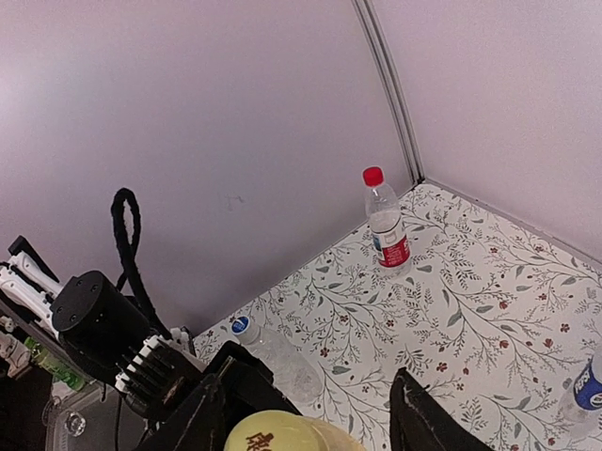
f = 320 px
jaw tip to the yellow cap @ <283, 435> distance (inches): 0.8
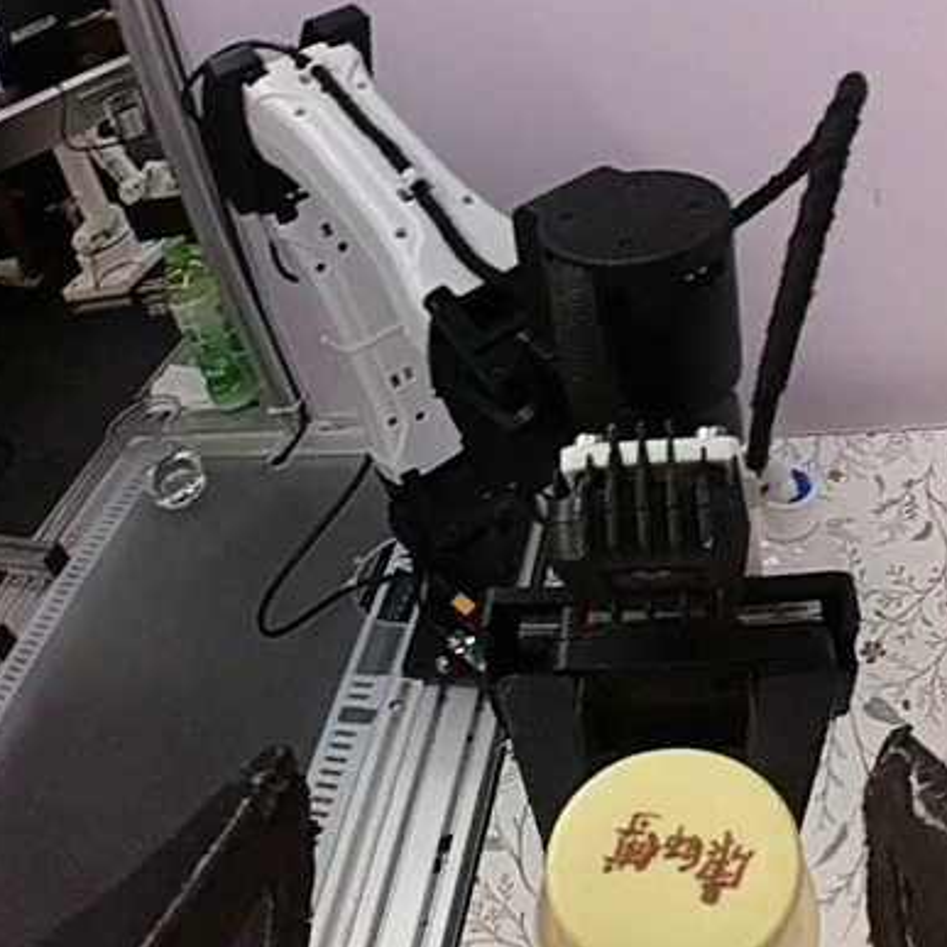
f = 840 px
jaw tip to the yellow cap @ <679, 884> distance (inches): 0.7
